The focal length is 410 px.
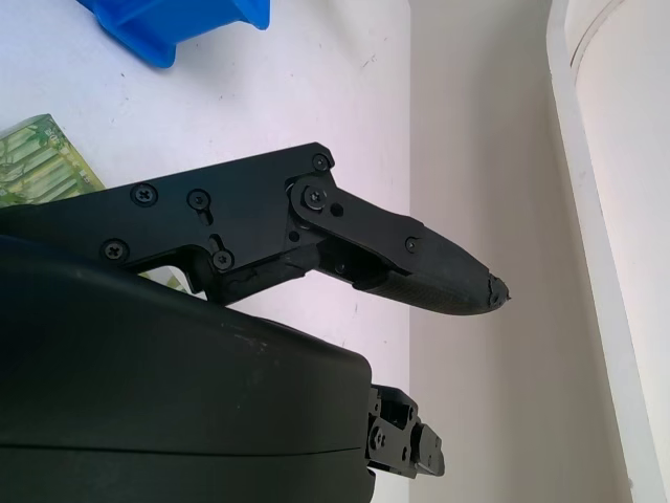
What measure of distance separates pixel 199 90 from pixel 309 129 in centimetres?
12.4

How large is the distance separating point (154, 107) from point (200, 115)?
33 mm

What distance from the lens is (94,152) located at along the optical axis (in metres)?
0.191

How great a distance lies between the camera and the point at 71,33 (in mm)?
191

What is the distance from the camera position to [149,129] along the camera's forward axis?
21.9 cm

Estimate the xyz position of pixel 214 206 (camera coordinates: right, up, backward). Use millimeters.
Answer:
(-24, 8, -76)

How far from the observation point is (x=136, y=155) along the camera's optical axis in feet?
0.689

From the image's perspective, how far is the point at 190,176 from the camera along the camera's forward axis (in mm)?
75

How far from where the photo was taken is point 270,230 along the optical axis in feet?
0.266

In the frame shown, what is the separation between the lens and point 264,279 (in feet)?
0.273

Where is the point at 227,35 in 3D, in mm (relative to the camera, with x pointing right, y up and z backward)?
(-82, 154, -290)

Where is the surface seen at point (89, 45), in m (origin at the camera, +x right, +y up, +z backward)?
(-0.123, 0.100, -0.197)

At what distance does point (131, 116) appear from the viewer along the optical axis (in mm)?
211

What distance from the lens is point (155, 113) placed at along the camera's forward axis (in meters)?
0.224
